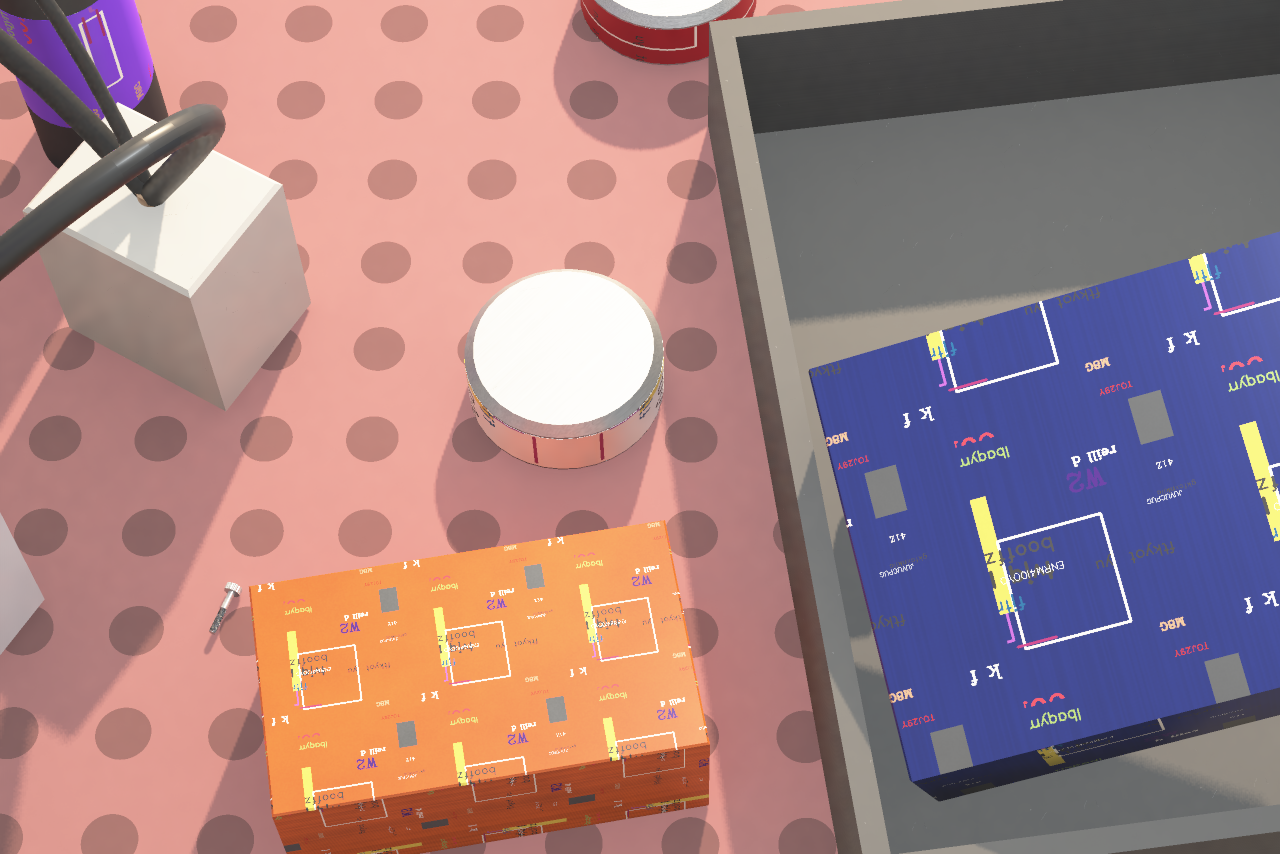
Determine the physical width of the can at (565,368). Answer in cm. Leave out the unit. 8.4
